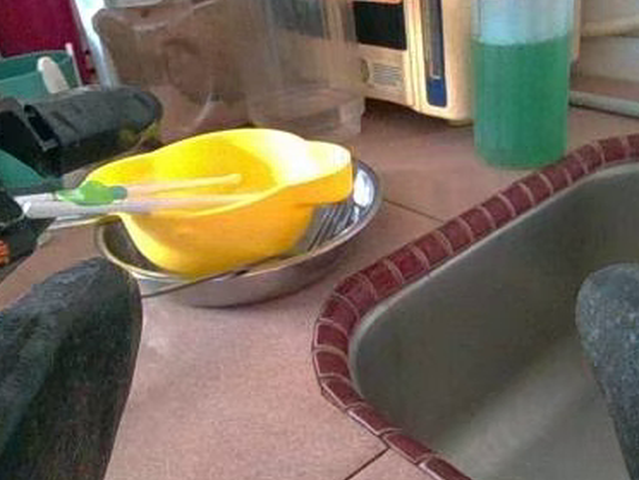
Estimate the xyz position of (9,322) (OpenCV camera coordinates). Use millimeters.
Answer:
(-33, 9, 73)

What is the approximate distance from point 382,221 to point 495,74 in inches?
4.54

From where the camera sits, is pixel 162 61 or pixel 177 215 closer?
pixel 177 215

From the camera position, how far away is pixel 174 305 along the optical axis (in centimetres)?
36.3

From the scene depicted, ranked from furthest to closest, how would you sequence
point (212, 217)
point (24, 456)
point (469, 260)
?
point (469, 260)
point (212, 217)
point (24, 456)

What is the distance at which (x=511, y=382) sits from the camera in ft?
1.492

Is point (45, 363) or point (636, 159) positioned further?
point (636, 159)

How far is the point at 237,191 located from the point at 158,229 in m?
0.088

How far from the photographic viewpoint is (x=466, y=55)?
456 millimetres

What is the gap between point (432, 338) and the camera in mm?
396

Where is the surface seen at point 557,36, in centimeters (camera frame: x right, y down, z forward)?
(14.1, -12.0, 41.2)

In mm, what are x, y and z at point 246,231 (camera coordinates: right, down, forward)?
(-36, -4, 338)

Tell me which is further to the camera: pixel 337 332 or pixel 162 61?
pixel 162 61

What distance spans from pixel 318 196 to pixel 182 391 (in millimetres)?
116

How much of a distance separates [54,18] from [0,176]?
0.588 metres

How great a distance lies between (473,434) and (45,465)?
1.318 feet

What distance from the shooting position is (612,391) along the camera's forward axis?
0.301ft

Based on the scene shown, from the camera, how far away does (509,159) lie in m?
0.450

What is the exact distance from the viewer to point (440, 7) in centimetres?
45.4

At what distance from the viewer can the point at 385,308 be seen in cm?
36.4

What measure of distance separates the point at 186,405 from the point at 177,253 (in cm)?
8.2

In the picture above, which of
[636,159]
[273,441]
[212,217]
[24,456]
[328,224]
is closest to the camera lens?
[24,456]

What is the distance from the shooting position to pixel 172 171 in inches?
16.06
